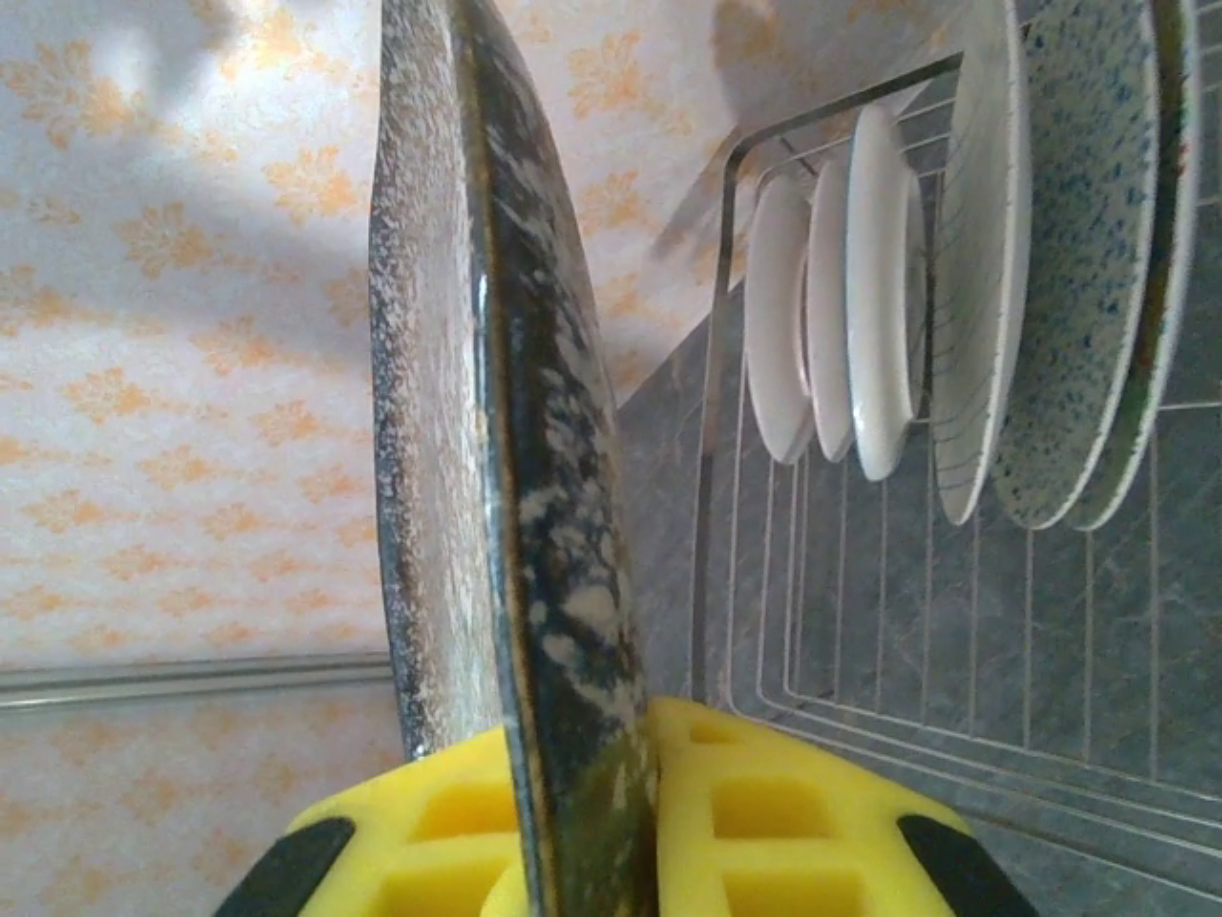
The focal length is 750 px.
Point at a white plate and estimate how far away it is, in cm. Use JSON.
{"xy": [783, 211], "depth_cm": 41.7}
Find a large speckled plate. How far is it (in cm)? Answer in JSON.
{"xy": [1177, 191], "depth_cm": 21.7}
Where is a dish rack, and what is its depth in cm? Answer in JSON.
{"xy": [1028, 677], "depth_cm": 43.7}
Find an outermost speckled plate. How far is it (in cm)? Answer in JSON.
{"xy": [1093, 65], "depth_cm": 26.7}
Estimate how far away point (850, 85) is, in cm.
52.0
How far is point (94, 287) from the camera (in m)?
0.449
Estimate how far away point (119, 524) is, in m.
0.623
